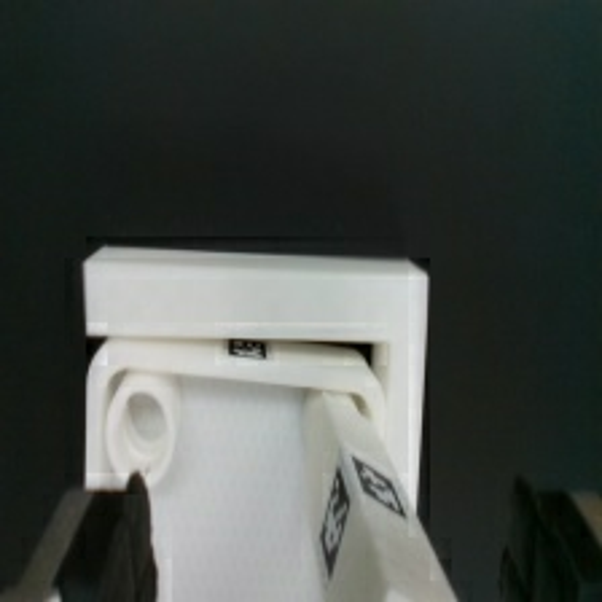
pixel (256, 544) range from camera (cm):
25.3
distance from camera to pixel (49, 133) (cm):
21.6
camera-to-pixel (197, 76) distance (cm):
22.3
pixel (44, 334) → pixel (197, 76) length (cm):
11.1
